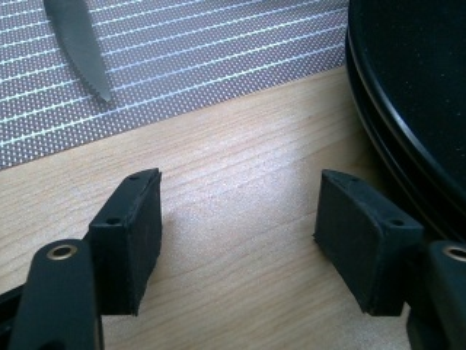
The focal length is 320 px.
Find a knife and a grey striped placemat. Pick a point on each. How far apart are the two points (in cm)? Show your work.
Knife: at (63, 15), depth: about 16.2 cm
Grey striped placemat: at (195, 53), depth: about 15.5 cm
Gap in the image plane: about 7.2 cm
Depth gap = 16.2 - 15.5 = 0.7 cm
Distance = sqrt(gap in the image plane^2 + depth gap^2) = sqrt(7.2^2 + 0.7^2) = 7.2 cm
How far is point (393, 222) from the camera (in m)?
0.068
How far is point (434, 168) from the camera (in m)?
0.077
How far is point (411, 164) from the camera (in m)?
0.086
